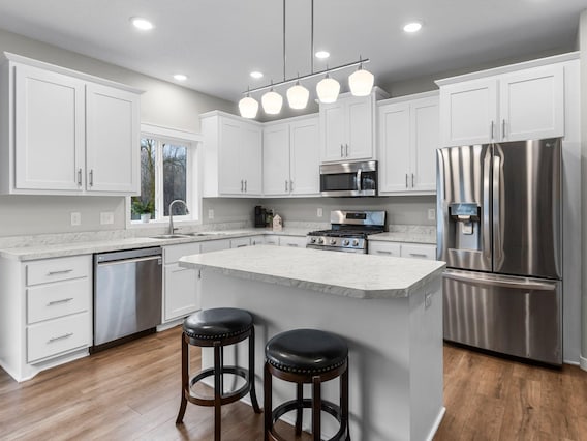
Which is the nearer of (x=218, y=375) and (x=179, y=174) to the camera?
(x=218, y=375)

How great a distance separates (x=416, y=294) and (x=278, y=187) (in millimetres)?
3603

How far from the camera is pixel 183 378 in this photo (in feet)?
6.91

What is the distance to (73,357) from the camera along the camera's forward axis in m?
3.07

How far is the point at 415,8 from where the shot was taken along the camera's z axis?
273 cm

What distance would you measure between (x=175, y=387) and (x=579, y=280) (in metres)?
3.19

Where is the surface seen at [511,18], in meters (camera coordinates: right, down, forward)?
(1.75, -1.63, 2.84)

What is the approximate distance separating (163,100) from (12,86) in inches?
64.5

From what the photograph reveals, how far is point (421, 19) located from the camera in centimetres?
288

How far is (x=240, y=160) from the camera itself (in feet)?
16.3

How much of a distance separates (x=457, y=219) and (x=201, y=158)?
323 cm

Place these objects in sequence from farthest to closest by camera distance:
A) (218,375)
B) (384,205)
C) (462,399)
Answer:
(384,205) → (462,399) → (218,375)

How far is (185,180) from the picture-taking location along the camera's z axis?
4791mm

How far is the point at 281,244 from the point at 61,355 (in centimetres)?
253

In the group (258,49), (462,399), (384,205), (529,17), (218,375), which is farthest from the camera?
(384,205)

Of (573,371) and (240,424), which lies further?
(573,371)

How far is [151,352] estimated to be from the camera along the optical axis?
10.5 feet

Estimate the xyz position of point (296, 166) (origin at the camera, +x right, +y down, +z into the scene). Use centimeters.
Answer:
(4, -75, 497)

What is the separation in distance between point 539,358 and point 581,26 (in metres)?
2.61

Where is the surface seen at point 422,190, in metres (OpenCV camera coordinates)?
(1.42, -0.33, 3.93)

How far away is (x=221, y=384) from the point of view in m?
2.18

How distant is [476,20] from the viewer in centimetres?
288
